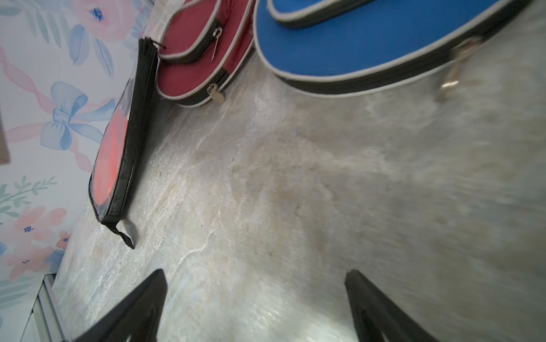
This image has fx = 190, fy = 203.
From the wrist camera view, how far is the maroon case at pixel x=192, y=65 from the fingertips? Measured at the fingertips, my distance to the maroon case at pixel x=192, y=65 is 9.3 inches.
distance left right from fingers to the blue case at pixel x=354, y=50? With respect to the gripper tips, the lateral displacement of the blue case at pixel x=354, y=50 is 2.4 inches to the right.
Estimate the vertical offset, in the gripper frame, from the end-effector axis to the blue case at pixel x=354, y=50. The up/down offset of the blue case at pixel x=354, y=50 from the tool axis, in the gripper frame, is 3.9 inches up.
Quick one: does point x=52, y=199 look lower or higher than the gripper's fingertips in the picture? Point x=52, y=199 is higher in the picture.
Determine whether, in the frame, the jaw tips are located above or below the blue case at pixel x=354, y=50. In the frame, the jaw tips are below the blue case at pixel x=354, y=50.
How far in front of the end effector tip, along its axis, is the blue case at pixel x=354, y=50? Moving straight along its axis, the tool tip reaches the level of the blue case at pixel x=354, y=50 after 3.3 inches.
